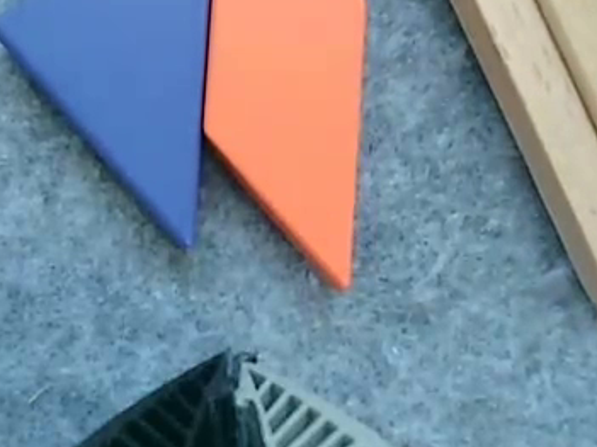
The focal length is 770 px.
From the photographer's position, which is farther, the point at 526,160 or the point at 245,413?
the point at 526,160

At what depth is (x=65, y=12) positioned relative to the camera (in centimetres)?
12.0

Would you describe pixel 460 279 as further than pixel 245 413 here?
Yes

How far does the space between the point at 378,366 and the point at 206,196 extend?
41 mm

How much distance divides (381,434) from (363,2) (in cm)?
7.1

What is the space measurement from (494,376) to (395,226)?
0.031 metres

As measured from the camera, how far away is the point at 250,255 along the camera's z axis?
129mm

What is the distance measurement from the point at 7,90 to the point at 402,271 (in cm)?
7.3

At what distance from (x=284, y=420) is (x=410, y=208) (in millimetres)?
46

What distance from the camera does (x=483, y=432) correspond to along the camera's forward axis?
0.131m

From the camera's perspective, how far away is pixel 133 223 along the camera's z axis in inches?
5.01

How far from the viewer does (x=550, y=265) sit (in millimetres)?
135

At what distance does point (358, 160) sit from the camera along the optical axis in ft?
0.436

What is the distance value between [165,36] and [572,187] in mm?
70

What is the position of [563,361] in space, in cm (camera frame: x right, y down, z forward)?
(4.6, 2.4, 13.3)

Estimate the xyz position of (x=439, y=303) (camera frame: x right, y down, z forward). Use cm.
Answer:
(2.4, 1.4, 13.2)

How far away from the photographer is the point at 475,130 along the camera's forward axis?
0.136 meters

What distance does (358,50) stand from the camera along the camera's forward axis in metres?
0.125

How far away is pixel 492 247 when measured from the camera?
0.440ft

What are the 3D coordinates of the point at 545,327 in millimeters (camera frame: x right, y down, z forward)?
(43, 18, 134)
